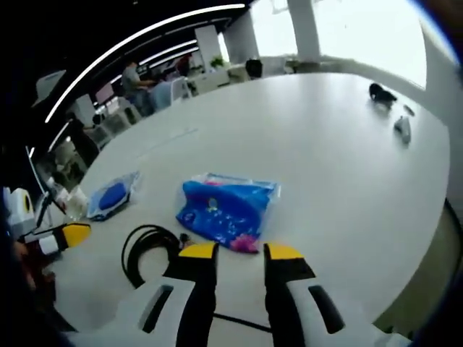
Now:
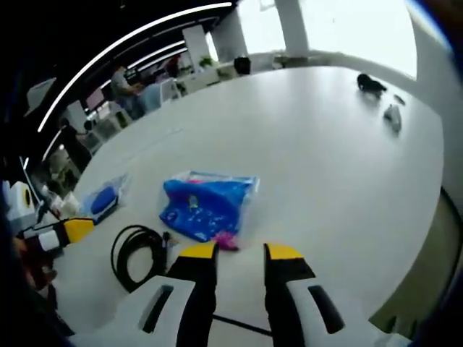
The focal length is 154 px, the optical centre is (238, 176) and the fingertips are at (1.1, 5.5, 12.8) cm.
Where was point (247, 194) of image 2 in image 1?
[270, 199]
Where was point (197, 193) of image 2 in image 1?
[217, 195]
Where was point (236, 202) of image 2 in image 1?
[258, 206]
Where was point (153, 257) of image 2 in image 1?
[168, 258]
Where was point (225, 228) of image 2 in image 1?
[246, 231]
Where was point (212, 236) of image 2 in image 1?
[232, 238]
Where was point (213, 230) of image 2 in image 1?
[234, 233]
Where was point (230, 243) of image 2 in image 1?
[251, 246]
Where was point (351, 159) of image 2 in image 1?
[362, 168]
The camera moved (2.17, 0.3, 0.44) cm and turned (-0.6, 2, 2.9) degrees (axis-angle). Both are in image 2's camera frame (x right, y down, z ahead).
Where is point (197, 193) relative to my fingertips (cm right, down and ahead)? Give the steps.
Match in image 1: (217, 195)
Lens distortion: too large to triangulate
Depth: about 20.3 cm
Right of the camera: about -5.6 cm
Down from the camera: about 2.4 cm
From the fingertips = (right, down, depth) - fingertips = (-5.6, 2.4, 20.3) - (1.1, 5.5, 12.8) = (-6.7, -3.1, 7.5) cm
Between the fingers? no
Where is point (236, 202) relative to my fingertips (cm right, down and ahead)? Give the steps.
Match in image 1: (258, 206)
Lens distortion: small
Without the rotation = (258, 206) rotated by (0.6, -2, -2.9) degrees = (254, 203)
Disparity in x = 254 - 236 = 18 px
Pixels from centre = 254 - 238 = 16 px
Depth = (focal length * move right - pixels from centre * move ahead) / disparity = (154 * 2.17 - 16 * 0.44) / 18 = (334.18 - 7.04) / 18 = 327.14 / 18 = 18.2 cm
Right of the camera = (x - centre x) * depth / focal length = (236 - 238) * 18.2 / 154 = -0.2 cm
Down from the camera = (y - centre y) * depth / focal length = (202 - 176) * 18.2 / 154 = 3.1 cm
From the fingertips = (right, down, depth) - fingertips = (-0.2, 3.1, 18.2) - (1.1, 5.5, 12.8) = (-1.3, -2.4, 5.4) cm
Between the fingers? no
